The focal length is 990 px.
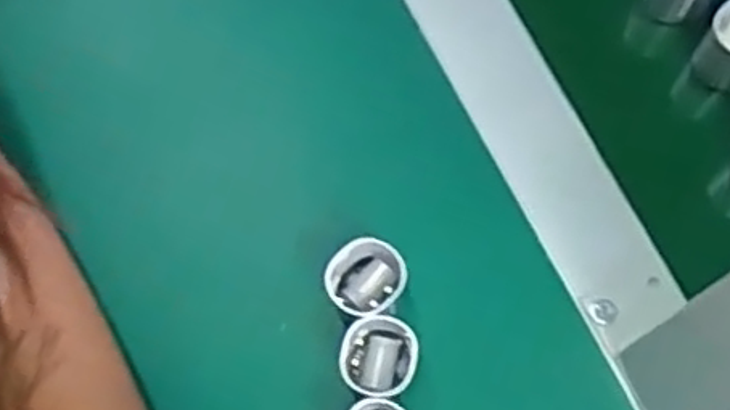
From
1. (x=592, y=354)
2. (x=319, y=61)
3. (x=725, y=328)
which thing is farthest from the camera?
(x=319, y=61)

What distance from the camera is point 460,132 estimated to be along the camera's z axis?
0.435m

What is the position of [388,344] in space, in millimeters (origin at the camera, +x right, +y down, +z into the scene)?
(9, 56, 391)

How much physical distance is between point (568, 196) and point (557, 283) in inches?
1.60

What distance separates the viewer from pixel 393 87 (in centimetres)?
44.4

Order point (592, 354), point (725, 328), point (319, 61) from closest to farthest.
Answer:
point (725, 328), point (592, 354), point (319, 61)

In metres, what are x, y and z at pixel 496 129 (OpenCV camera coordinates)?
(0.059, -0.034, 0.443)

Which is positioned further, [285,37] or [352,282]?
[285,37]

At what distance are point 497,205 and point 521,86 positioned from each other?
6.0 cm

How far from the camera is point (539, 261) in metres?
0.414

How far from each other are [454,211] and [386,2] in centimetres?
10.6

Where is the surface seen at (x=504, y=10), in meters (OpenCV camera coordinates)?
(0.064, -0.089, 0.455)

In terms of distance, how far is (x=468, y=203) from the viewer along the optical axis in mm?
423

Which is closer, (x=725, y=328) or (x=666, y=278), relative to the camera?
(x=725, y=328)

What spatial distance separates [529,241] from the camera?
0.416 meters

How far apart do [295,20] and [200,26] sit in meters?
0.044

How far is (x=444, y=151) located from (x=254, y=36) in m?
0.104

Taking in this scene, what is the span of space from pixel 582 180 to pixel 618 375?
86 mm

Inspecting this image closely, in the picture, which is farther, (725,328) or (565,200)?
(565,200)

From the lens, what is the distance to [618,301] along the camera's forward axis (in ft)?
1.332

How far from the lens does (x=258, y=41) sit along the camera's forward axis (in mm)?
457

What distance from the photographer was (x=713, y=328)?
0.279 m

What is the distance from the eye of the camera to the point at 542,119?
439 mm
